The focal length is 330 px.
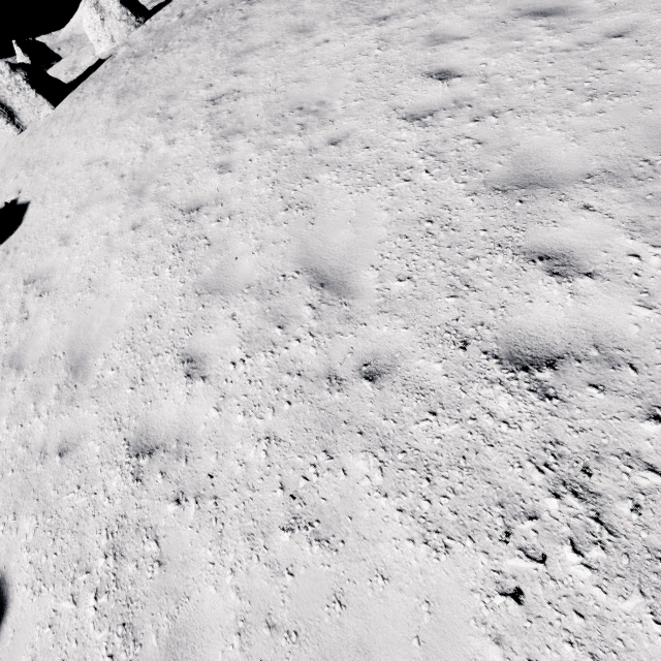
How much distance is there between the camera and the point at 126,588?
312 cm

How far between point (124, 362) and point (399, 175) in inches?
183

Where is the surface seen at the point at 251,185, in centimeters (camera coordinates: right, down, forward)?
(-136, -251, 571)

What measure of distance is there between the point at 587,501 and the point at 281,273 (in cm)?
377

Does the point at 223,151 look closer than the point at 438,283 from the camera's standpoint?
No

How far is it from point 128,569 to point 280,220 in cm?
450

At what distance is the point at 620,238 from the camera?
311cm

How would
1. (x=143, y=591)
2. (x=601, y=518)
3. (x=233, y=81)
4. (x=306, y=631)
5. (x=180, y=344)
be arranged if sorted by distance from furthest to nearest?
(x=233, y=81) > (x=180, y=344) > (x=143, y=591) > (x=306, y=631) > (x=601, y=518)

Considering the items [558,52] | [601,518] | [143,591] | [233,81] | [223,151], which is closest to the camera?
[601,518]

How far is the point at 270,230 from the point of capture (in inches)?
194

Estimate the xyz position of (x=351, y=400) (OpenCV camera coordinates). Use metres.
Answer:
(0.21, 0.68, 3.21)

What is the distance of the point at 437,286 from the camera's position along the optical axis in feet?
11.5

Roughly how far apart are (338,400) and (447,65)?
19.3 feet

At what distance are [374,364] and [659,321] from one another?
2.34m

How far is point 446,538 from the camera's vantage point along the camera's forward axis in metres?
2.44

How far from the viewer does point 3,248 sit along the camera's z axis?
28.1 ft

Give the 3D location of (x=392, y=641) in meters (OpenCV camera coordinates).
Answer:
(0.43, 2.14, 2.27)

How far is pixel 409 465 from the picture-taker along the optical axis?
276 centimetres

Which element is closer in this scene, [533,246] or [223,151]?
[533,246]

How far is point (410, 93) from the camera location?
5.45 meters

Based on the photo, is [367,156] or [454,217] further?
[367,156]

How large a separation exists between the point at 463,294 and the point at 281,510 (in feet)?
8.80

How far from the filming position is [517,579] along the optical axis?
2.20 meters
